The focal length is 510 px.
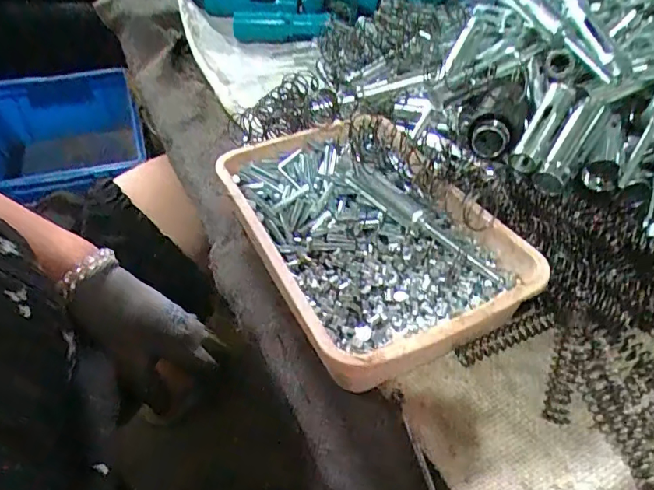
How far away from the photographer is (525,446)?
0.26m

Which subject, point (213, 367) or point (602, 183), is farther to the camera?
point (213, 367)

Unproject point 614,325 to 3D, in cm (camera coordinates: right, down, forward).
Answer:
(16.6, 4.6, 29.4)

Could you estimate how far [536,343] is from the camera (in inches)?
11.79

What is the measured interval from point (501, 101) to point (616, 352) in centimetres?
16.9

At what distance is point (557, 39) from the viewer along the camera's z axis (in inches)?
14.09

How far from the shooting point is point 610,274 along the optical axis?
305 millimetres

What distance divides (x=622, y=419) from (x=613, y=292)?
73mm

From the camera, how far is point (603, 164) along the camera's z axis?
32.9 cm

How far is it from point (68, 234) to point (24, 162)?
2.374 ft

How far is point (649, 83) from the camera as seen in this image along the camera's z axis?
0.35 m

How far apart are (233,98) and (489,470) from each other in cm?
39.6

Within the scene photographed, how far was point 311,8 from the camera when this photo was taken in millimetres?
704

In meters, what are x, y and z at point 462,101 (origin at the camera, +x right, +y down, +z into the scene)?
(0.097, -0.103, 0.368)

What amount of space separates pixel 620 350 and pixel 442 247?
115 mm

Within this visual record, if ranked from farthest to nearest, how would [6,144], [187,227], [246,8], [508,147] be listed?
1. [6,144]
2. [246,8]
3. [187,227]
4. [508,147]

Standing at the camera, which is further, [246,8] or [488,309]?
[246,8]

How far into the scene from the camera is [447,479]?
24.3 centimetres

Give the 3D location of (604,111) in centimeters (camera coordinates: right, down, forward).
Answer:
(18.7, -9.0, 34.5)

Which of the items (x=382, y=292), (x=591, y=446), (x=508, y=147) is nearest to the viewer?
(x=591, y=446)

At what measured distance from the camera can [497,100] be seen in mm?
341

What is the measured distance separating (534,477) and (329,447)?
0.10 m

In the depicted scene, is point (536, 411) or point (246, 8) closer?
point (536, 411)
